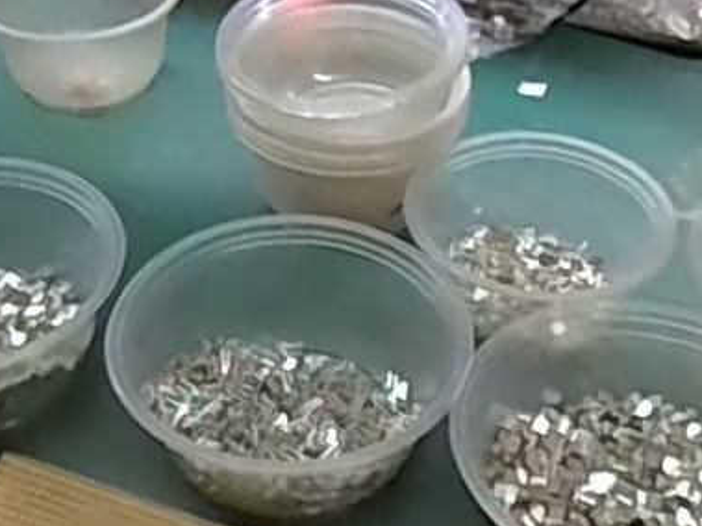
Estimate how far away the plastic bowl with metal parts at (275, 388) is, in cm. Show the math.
Edges: (104, 356), (471, 356)
Actual size: about 14.7 cm
Apparent size = 471 - 104 = 367 px
Focal length: about 1150 px
Distance from the camera = focal length * actual size / apparent size = 1150 * 14.7 / 367 = 46.1 cm
